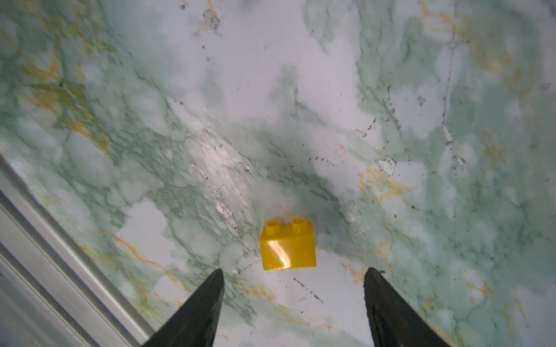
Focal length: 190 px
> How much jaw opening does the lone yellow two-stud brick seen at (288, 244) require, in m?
It's about 0.031 metres across.
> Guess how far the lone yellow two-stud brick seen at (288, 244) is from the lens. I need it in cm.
11.1 centimetres or so.
